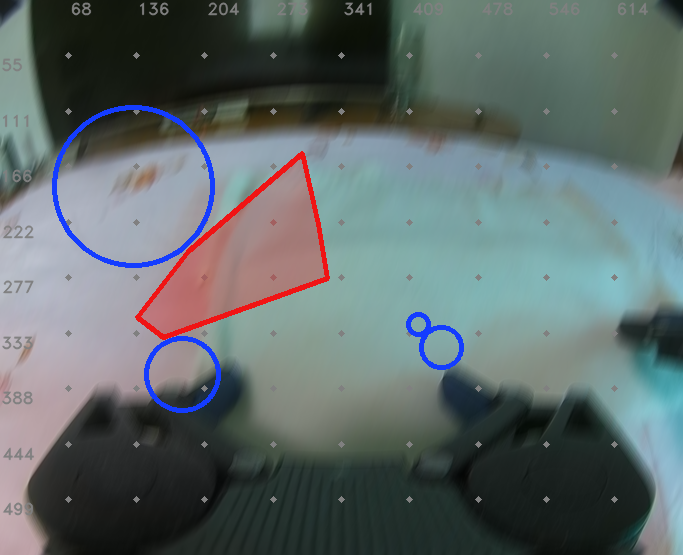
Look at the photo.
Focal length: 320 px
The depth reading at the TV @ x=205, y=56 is 622 millimeters.
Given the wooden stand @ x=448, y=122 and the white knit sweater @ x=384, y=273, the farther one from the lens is the wooden stand.
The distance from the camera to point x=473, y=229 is 242 millimeters.
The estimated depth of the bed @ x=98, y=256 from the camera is 213 millimeters.
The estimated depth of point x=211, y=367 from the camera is 147 millimeters.
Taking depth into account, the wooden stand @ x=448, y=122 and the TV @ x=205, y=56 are 712 millimeters apart.
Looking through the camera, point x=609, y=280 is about 204 millimeters away.
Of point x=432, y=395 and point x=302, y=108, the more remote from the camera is point x=302, y=108.
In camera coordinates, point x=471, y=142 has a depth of 416 millimeters.
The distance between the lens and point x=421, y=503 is 49 millimeters.
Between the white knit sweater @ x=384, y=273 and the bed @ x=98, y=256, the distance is 238 millimeters.
